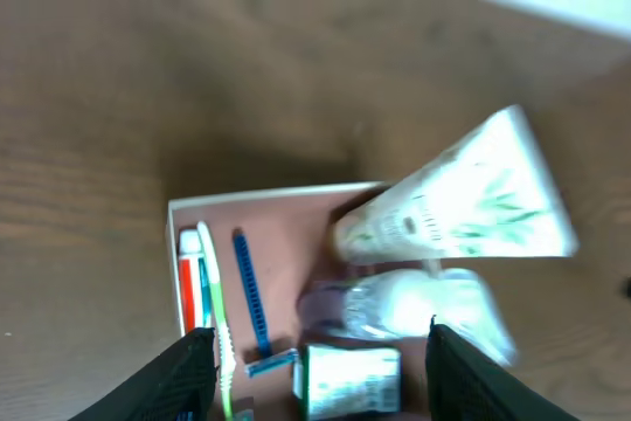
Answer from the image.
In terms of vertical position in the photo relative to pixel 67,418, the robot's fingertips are further up.
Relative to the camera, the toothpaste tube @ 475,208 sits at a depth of 21.4 cm.
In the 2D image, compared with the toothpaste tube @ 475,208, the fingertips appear lower.
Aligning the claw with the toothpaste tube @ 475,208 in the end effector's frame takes 9.2 cm to the right and 2.1 cm down.
